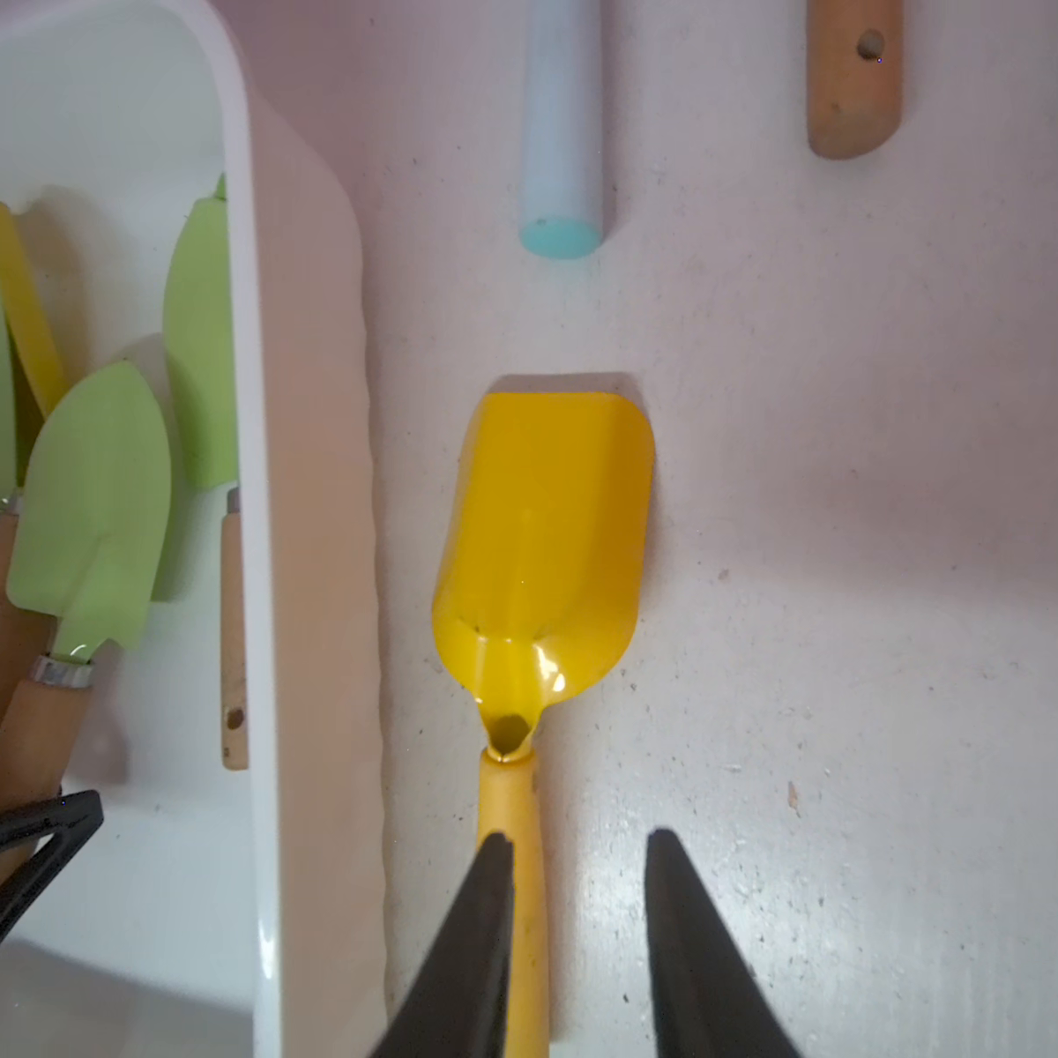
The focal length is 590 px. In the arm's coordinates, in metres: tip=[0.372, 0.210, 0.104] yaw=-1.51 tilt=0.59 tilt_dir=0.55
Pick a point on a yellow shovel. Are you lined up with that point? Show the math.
Yellow shovel: pixel (547, 532)
Going straight down, the gripper lands at: (672, 721)
Offset right in the picture ≈ -0.033 m
Offset up in the picture ≈ 0.053 m
Picture right, in the arm's axes = (cos(yaw), sin(yaw)) = (cos(-1.51), sin(-1.51)) = (0.061, -0.998)
Picture up, in the arm's axes = (-sin(yaw), cos(yaw)) = (0.998, 0.061)
Move = offset right * picture right + offset up * picture up = -0.033 * (0.061, -0.998) + 0.053 * (0.998, 0.061) = (0.051, 0.036) m
Goal = tip + move = (0.372, 0.210) + (0.051, 0.036) = (0.423, 0.246) m
Length of the move = sqrt(0.051^2 + 0.036^2) = 0.062 m
Lined up (within 0.02 m)? 0.062 >= 0.02, so no
